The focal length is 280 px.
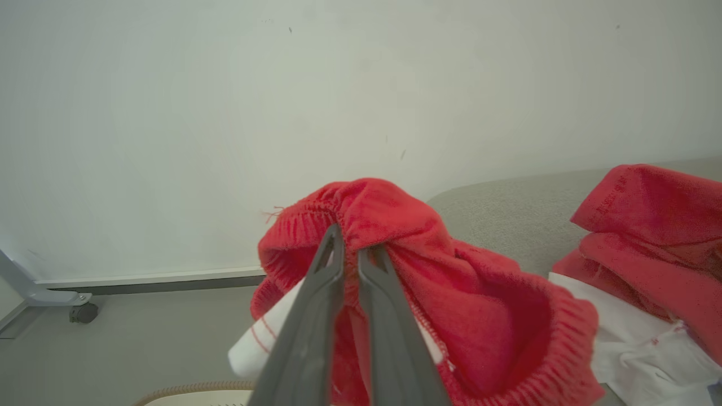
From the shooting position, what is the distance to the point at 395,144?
554mm

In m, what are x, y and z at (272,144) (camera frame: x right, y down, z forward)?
(-0.175, -0.120, 0.560)

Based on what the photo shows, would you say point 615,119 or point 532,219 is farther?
point 615,119

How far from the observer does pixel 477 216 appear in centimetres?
37.0

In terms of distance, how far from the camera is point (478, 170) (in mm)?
578

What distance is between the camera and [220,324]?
0.68 metres

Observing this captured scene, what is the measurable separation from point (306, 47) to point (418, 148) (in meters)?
0.28

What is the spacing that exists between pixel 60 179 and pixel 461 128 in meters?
0.91

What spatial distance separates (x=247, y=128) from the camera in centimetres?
54.3

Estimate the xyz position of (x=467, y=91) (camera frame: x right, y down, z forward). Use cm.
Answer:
(20.1, -20.5, 49.6)

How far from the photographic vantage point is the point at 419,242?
105 mm

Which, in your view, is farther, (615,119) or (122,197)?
(122,197)

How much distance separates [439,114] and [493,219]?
0.832 ft

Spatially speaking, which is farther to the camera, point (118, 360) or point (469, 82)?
point (118, 360)

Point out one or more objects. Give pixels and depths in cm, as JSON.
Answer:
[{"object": "seat", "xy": [496, 209], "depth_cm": 37.0}]

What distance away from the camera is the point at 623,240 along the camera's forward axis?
18.9cm

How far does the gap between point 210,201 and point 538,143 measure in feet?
2.37

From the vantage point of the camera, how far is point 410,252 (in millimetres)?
105
